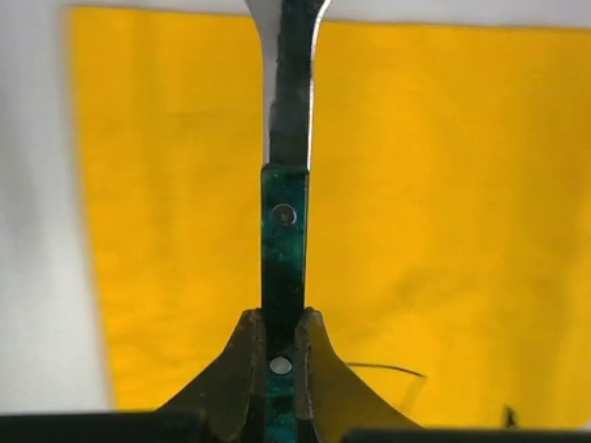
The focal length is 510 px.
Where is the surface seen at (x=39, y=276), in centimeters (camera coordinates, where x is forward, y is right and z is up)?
(23.1, -11.9, -2.6)

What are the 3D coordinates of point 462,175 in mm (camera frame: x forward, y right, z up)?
(351, 113, 31)

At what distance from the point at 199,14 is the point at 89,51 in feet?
0.176

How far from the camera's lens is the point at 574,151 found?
1.336 ft

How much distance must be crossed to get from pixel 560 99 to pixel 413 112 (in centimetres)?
14.1

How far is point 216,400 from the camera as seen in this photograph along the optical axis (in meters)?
0.081

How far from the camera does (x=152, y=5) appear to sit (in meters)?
0.231

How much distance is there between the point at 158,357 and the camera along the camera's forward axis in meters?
0.269

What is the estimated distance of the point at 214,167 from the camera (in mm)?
261

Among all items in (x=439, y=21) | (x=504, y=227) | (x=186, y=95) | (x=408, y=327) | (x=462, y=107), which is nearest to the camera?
(x=186, y=95)

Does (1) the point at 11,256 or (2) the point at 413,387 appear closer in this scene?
(1) the point at 11,256

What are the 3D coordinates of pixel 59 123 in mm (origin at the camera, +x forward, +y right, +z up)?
(222, -104, 43)

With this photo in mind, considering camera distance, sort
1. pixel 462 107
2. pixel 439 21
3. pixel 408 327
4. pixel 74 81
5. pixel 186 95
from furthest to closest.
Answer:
pixel 408 327 → pixel 462 107 → pixel 439 21 → pixel 186 95 → pixel 74 81

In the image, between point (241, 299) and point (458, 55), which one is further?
point (458, 55)

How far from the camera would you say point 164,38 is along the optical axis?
0.773 ft

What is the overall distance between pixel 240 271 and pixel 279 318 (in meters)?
0.158

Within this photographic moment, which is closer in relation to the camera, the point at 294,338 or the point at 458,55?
the point at 294,338

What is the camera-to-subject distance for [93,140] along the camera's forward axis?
230 millimetres

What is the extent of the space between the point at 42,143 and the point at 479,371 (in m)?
0.364

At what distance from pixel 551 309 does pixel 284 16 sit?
0.419 meters

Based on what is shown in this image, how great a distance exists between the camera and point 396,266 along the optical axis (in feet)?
1.115

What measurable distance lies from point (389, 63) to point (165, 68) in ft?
0.432

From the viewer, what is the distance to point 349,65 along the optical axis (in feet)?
0.944
